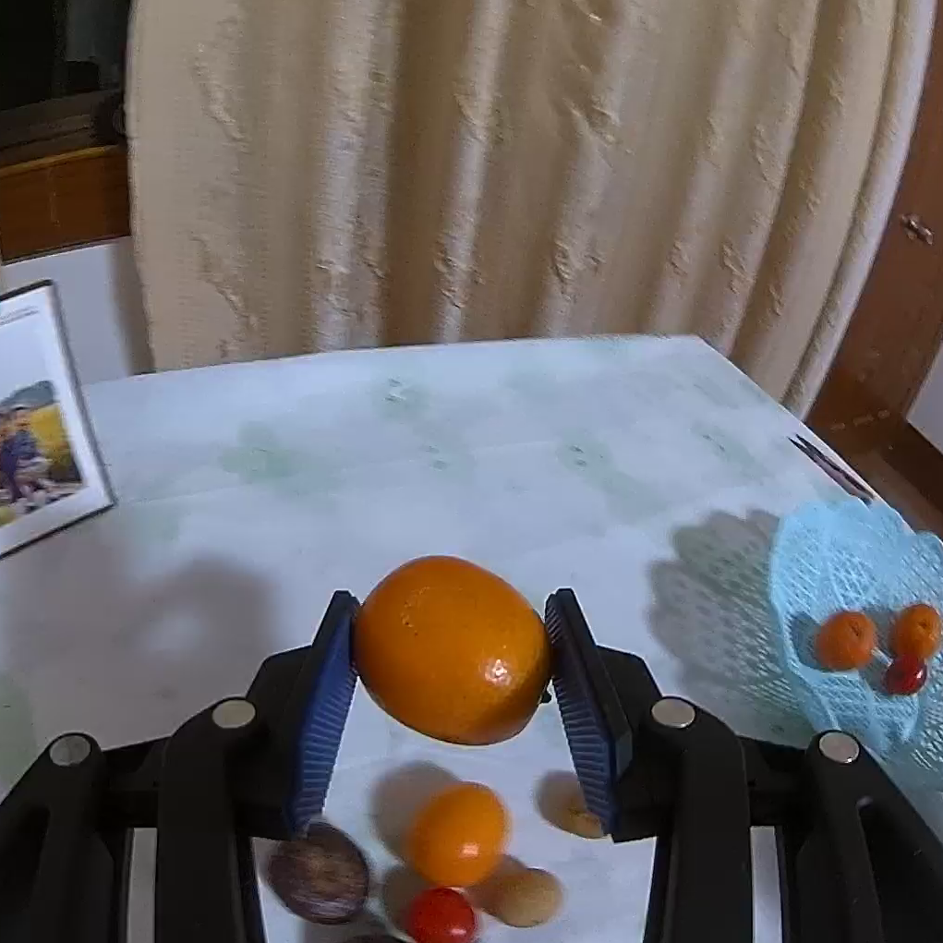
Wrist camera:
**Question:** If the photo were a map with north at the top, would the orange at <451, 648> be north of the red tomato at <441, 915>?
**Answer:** Yes

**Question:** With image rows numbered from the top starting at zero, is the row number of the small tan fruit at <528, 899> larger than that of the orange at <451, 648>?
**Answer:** Yes

